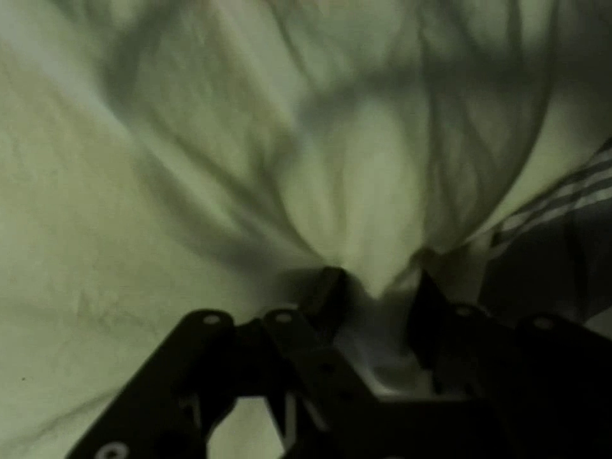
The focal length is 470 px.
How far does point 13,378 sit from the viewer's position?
183mm

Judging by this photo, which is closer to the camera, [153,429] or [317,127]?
[153,429]

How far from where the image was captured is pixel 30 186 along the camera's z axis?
160 mm

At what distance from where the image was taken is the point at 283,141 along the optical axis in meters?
0.158

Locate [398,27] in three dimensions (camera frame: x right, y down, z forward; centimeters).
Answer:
(2.9, -6.3, 14.9)

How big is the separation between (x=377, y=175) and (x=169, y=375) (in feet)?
0.283

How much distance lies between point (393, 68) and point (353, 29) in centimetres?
1.8

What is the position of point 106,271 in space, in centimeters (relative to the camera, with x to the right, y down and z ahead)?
(-7.4, 1.6, 16.9)

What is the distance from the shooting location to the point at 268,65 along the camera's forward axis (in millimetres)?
154

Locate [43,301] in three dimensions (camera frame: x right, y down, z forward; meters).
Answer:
(-0.101, 0.028, 0.174)

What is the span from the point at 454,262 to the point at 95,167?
127mm

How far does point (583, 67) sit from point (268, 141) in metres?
0.102

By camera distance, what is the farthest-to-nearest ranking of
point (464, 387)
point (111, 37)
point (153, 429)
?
point (111, 37) → point (464, 387) → point (153, 429)

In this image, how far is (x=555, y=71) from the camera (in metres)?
0.152

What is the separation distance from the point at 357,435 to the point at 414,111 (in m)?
0.105

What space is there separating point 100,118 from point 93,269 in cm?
5.5

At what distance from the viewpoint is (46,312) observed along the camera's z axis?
175 millimetres

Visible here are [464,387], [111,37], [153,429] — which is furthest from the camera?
[111,37]

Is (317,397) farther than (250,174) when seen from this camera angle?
No

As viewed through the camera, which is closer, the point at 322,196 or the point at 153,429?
the point at 153,429

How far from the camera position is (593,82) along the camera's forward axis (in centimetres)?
15.2

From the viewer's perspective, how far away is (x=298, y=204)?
159mm

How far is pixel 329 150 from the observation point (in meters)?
0.154
